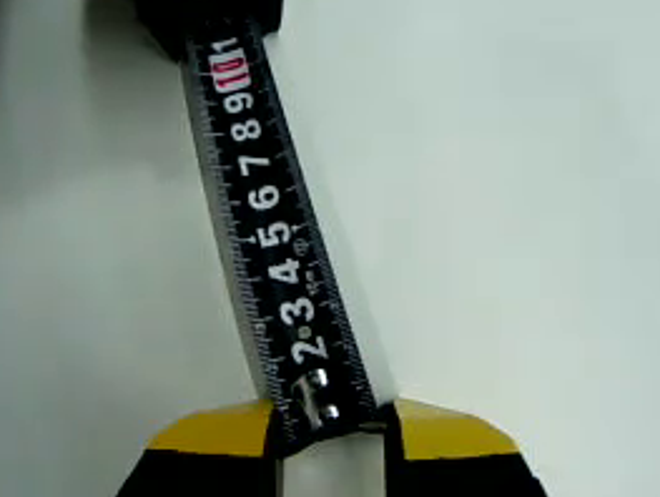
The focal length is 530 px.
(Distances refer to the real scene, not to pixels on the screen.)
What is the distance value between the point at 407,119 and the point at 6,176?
130 millimetres

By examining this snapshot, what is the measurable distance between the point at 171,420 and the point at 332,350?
49 mm

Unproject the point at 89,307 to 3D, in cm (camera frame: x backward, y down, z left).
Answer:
(-14.1, 1.9, 6.8)

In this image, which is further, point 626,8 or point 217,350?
point 626,8

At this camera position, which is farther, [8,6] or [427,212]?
[8,6]

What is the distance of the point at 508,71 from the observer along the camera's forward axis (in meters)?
0.156

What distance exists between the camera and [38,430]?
0.133m

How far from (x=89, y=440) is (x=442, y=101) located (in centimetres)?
14.3

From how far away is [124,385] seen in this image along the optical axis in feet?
0.448

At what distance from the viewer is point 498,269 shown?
0.142m

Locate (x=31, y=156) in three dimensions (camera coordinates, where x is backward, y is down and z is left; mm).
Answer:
(-152, -26, 97)

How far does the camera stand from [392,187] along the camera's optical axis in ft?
0.485

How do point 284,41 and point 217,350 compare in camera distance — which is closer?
point 217,350

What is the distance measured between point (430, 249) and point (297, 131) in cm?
5.1

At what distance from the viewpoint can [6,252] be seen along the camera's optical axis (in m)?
0.145

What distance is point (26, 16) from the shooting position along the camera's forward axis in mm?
165

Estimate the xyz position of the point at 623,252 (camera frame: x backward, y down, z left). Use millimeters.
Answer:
(-142, 4, -87)

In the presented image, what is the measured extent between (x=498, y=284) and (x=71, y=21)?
168 millimetres

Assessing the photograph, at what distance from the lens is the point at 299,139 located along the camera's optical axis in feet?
0.497

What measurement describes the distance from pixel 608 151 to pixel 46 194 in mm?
176

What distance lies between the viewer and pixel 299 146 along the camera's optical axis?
0.496 ft
